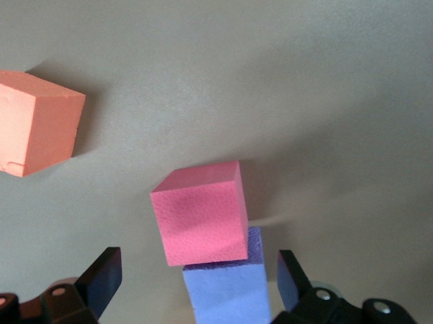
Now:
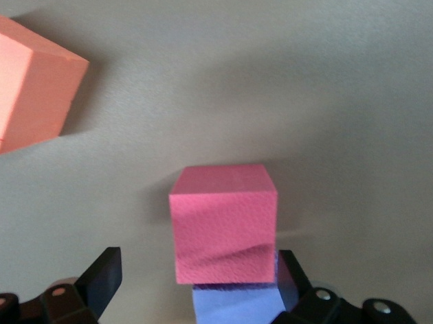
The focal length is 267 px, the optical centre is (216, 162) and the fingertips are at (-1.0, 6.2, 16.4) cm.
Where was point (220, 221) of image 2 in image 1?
[192, 210]
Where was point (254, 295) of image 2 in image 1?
[233, 271]
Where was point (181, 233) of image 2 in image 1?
[163, 223]
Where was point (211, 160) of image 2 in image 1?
[195, 162]
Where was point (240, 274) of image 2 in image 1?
[218, 254]
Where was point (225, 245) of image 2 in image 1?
[201, 230]
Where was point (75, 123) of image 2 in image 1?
[82, 145]
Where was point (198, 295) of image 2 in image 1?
[188, 275]
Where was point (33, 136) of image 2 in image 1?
[49, 160]
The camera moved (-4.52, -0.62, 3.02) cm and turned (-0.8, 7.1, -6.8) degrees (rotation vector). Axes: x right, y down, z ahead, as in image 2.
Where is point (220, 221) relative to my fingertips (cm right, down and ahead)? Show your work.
Match in image 1: (192, 210)
Lens distortion: small
With the camera's turn undone = (192, 210) rotated by (0.8, -7.1, 6.8) degrees = (153, 202)
Shift in x = 153 - 220 = -67 px
Pixels from centre = 153 - 216 = -63 px
Depth = (focal length * move right - pixels from centre * move ahead) / shift = (267 * (-4.52) - (-63) * 3.02) / (-67) = (-1206.84 - (-190.26)) / (-67) = -1016.58 / (-67) = 15.2 cm
Right of the camera = (x - centre x) * depth / focal length = (220 - 216) * 15.2 / 267 = 0.2 cm
Down from the camera = (y - centre y) * depth / focal length = (221 - 162) * 15.2 / 267 = 3.4 cm
Offset = (right, down, depth) - fingertips = (0.2, 3.4, 15.2) - (-1.0, 6.2, 16.4) = (1.2, -2.8, -1.2) cm
Between the fingers? no
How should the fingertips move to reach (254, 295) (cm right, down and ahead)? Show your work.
Match in image 1: (233, 271)
Lens distortion: small
With the camera's turn undone = (233, 271) rotated by (0.8, -7.1, 6.8) degrees = (187, 266)
Shift in x = 187 - 254 = -67 px
Pixels from centre = 187 - 216 = -29 px
Depth = (focal length * move right - pixels from centre * move ahead) / shift = (267 * (-4.52) - (-29) * 3.02) / (-67) = (-1206.84 - (-87.58)) / (-67) = -1119.26 / (-67) = 16.7 cm
Right of the camera = (x - centre x) * depth / focal length = (254 - 216) * 16.7 / 267 = 2.4 cm
Down from the camera = (y - centre y) * depth / focal length = (295 - 162) * 16.7 / 267 = 8.3 cm
Offset = (right, down, depth) - fingertips = (2.4, 8.3, 16.7) - (-1.0, 6.2, 16.4) = (3.4, 2.1, 0.3) cm
Between the fingers? no
